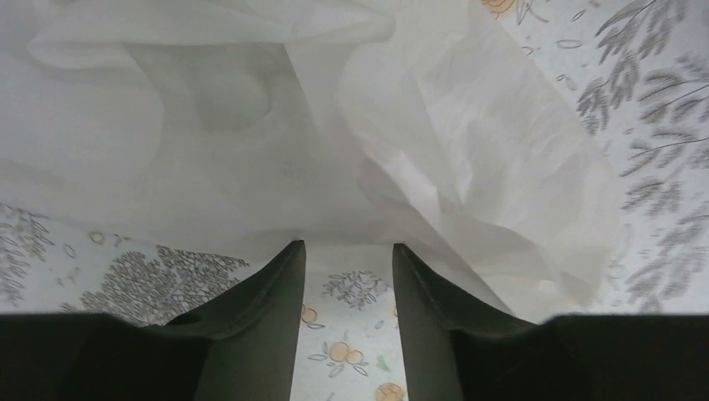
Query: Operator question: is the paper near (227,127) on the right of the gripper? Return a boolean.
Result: False
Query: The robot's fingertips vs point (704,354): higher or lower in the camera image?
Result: Higher
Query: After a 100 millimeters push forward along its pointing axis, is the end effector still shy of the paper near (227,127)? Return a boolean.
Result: False
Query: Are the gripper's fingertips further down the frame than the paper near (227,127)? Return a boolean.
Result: True
